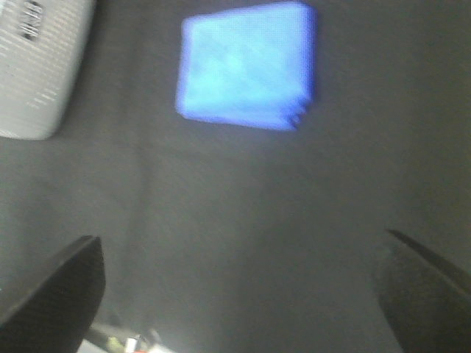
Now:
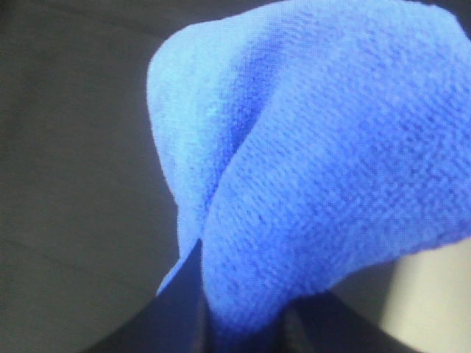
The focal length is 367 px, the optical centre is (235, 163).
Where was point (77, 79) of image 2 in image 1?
[169, 13]
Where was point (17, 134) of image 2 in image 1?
[132, 65]
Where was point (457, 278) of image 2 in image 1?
out of view
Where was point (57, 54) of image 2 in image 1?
[153, 0]
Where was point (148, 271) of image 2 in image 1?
[239, 147]
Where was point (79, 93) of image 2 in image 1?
[171, 24]
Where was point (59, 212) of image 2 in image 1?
[167, 116]
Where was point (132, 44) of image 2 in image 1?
out of view
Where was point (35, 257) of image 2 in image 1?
[155, 151]
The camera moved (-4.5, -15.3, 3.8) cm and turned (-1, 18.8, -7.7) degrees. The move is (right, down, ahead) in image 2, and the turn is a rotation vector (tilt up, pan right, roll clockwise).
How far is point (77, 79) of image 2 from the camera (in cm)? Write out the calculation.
In image 1: (169, 13)
Lens distortion: small
With the camera's turn undone = (169, 13) rotated by (1, -18.8, 7.7) degrees = (56, -29)
Parallax in y = -29 − 79 = -108 px
Pixels from centre = -29 − 163 = -192 px
Depth = (focal length × move down − pixels from centre × move ahead) ÷ parallax = (367 × (-15.3) − (-192) × 3.8) ÷ (-108) = (-5615.1 − (-729.6)) ÷ (-108) = -4885.5 ÷ (-108) = 45.2 cm
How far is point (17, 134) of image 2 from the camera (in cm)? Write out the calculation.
In image 1: (132, 65)
Lens distortion: small
With the camera's turn undone = (132, 65) rotated by (1, -18.8, 7.7) degrees = (1, 18)
Parallax in y = 18 − 134 = -116 px
Pixels from centre = 18 − 163 = -145 px
Depth = (focal length × move down − pixels from centre × move ahead) ÷ parallax = (367 × (-15.3) − (-145) × 3.8) ÷ (-116) = (-5615.1 − (-551)) ÷ (-116) = -5064.1 ÷ (-116) = 43.7 cm
